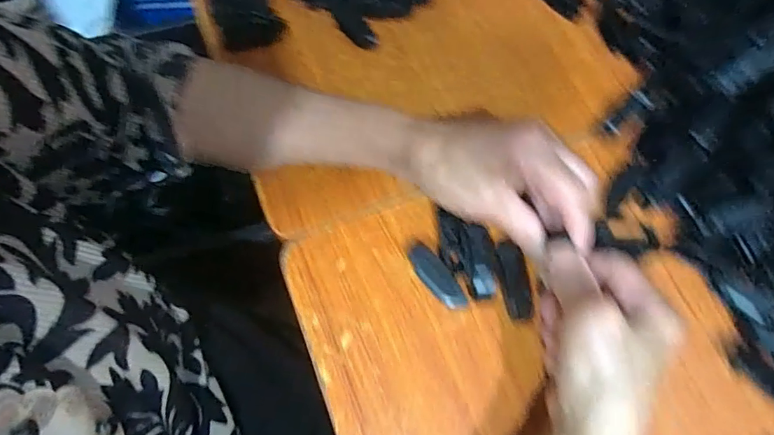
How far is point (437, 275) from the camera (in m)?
0.32
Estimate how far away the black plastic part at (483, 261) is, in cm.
32.8
